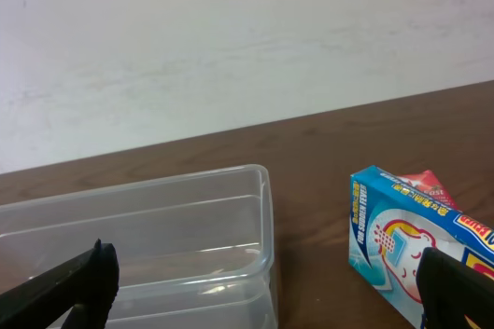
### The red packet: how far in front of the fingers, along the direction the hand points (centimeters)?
roughly 22.0 cm

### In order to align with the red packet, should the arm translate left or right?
right

